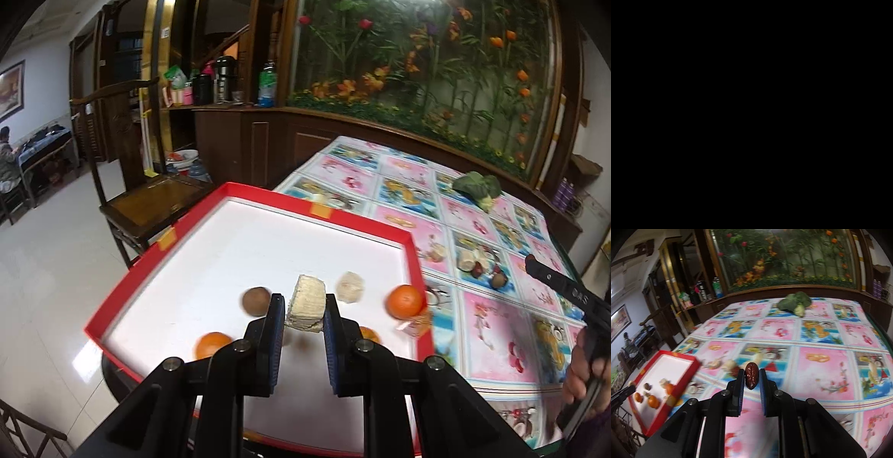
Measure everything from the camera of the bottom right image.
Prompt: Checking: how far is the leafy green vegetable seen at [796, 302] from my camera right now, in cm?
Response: Roughly 34.1 cm.

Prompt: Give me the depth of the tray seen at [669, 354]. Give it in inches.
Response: Roughly 12.7 in.

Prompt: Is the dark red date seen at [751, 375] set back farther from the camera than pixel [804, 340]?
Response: No.

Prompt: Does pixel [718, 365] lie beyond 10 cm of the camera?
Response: Yes.

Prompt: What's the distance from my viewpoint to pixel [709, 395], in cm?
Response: Roughly 18.8 cm.

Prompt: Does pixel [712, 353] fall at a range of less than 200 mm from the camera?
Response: No.

